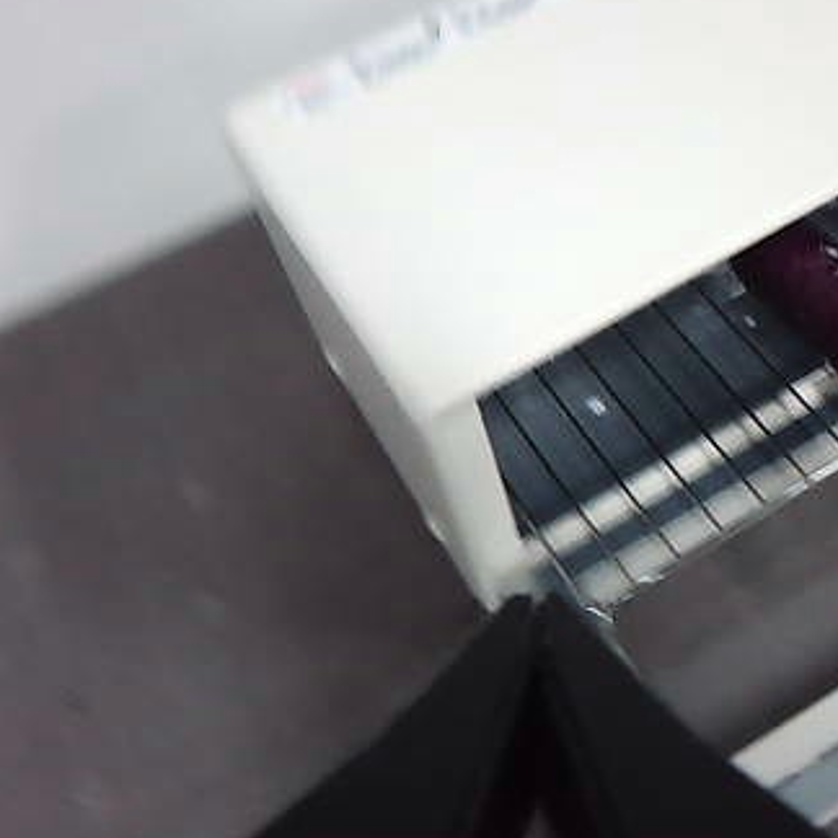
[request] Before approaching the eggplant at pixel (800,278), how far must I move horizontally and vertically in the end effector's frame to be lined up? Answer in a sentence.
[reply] The alignment correction needed for the eggplant at pixel (800,278) in the end effector's frame is 11.9 cm right and 6.4 cm down.
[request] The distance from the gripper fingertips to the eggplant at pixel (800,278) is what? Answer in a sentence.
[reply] Measured from the fingertips, the eggplant is 43.4 cm away.
